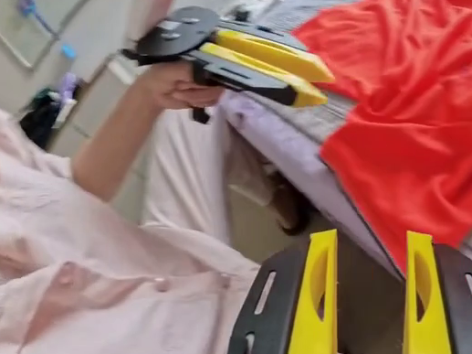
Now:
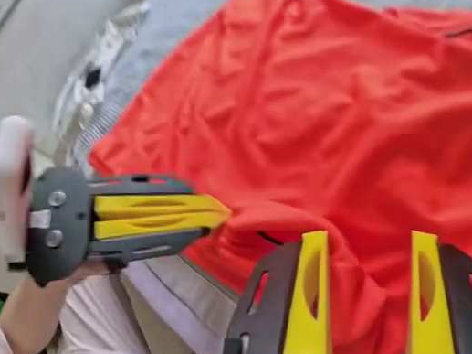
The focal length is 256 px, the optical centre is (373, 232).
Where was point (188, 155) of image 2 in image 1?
[378, 57]
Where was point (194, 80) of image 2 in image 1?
[373, 18]
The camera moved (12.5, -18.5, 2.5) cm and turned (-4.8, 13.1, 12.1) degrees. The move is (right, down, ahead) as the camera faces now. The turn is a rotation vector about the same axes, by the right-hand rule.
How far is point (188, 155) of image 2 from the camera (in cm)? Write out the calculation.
Same point in image 1: (378, 57)
Lens distortion: too large to triangulate
Depth ~ 29.0 cm
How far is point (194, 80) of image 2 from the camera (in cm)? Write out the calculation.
Same point in image 1: (373, 18)
Lens distortion: too large to triangulate
Depth ~ 33.0 cm
